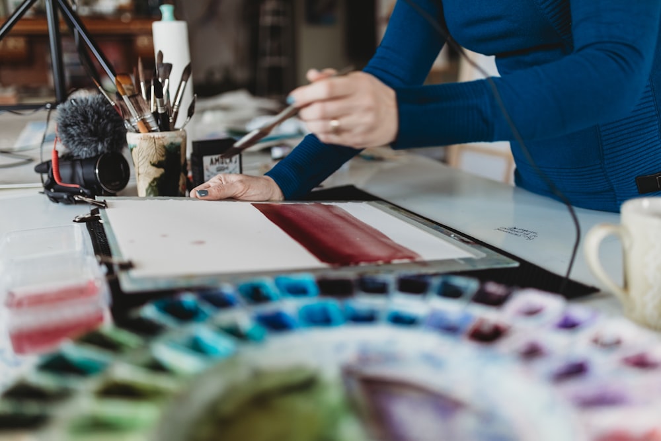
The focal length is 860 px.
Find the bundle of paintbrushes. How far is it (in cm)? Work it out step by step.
Location: (151, 98)
Opposite edges: (108, 101), (194, 96)
Size in pixels = √((194 − 108)² + (101 − 96)²) = 86 px
Real size ≈ 11.6 cm
Distance from the camera = focal length × real size / size in pixels = 860 × 11.6 / 86 = 116.0 cm
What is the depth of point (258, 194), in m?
1.16
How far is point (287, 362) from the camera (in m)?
0.73
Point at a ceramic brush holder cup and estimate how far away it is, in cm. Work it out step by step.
Location: (159, 162)
Opposite edges: (151, 132), (168, 196)
Size in pixels = √((168 − 151)² + (196 − 132)²) = 66 px
Real size ≈ 9.0 cm
Distance from the camera = focal length × real size / size in pixels = 860 × 9.0 / 66 = 117.3 cm
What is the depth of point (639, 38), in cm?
92.3
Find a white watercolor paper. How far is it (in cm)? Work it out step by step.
Location: (238, 238)
Opposite edges: (106, 227), (473, 256)
Size in pixels = √((473 − 106)² + (256 − 227)²) = 368 px
Real size ≈ 40.6 cm
Distance from the camera = focal length × real size / size in pixels = 860 × 40.6 / 368 = 94.9 cm
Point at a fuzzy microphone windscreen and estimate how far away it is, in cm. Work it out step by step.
Location: (90, 126)
Opposite edges: (57, 108), (125, 145)
Size in pixels = √((125 − 57)² + (145 − 108)²) = 77 px
Real size ≈ 11.1 cm
Distance from the camera = focal length × real size / size in pixels = 860 × 11.1 / 77 = 124.0 cm
